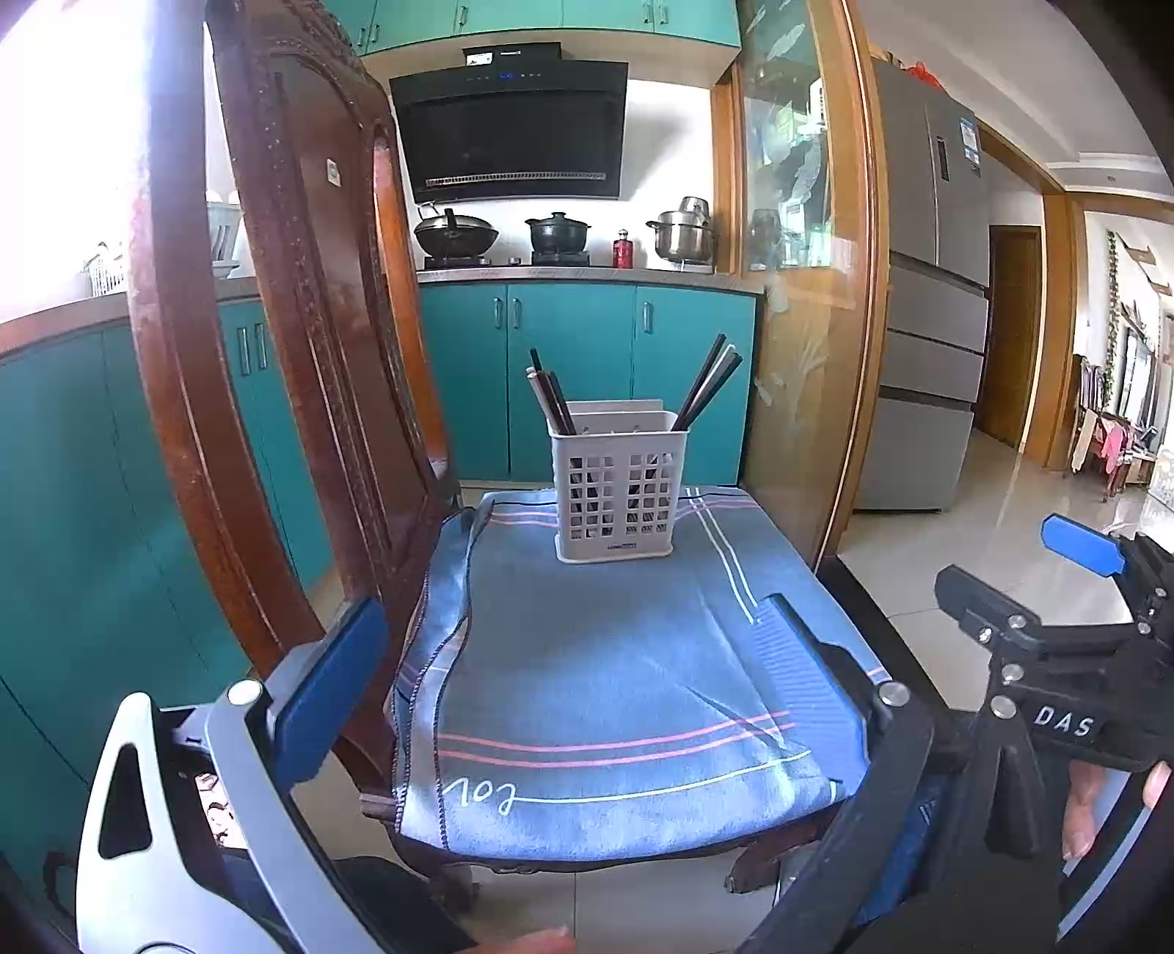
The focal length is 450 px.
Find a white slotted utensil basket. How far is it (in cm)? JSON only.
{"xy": [617, 475], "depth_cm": 46.4}
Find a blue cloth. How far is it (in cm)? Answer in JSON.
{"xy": [637, 707], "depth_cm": 31.1}
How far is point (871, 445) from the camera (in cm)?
135.1
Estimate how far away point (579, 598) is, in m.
0.44
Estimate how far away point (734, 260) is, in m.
1.57
